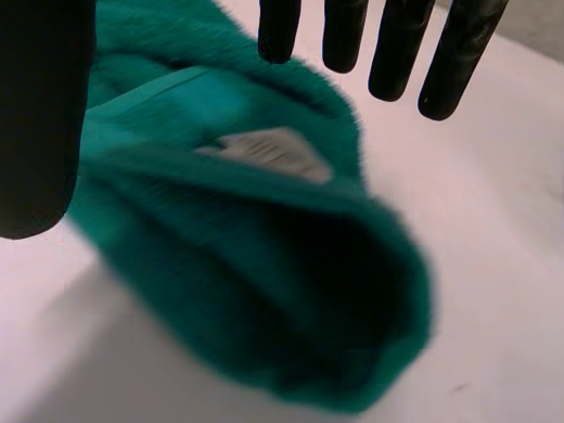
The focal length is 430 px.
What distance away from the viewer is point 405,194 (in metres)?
0.247

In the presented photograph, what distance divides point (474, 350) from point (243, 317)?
10.2cm

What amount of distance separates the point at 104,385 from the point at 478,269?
0.182 metres

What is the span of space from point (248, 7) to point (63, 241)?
0.950 ft

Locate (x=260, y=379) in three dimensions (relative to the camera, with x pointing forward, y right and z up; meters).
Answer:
(0.149, -0.007, -0.057)

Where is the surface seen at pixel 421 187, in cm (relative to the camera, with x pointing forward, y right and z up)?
(25.7, 8.3, 1.5)

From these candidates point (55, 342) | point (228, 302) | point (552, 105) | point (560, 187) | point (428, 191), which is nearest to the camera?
point (55, 342)

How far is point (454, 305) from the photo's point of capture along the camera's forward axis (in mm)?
201

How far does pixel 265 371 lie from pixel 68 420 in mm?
62

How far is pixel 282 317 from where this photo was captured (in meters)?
0.163

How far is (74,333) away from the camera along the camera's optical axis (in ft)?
0.453

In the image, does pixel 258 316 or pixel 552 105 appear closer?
pixel 258 316

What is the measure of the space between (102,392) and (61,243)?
58mm

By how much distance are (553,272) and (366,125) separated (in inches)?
5.47

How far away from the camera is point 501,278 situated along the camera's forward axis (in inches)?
8.81

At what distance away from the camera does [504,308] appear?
21.0 cm

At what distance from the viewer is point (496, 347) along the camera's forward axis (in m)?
0.191

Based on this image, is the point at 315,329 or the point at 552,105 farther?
the point at 552,105

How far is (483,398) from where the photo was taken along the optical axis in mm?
172

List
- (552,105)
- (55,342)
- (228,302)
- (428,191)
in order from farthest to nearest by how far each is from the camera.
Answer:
(552,105) > (428,191) > (228,302) > (55,342)

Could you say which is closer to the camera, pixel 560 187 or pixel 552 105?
pixel 560 187

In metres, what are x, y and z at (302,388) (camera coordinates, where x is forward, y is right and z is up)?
(0.151, 0.007, -0.061)

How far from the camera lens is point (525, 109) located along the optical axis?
404mm
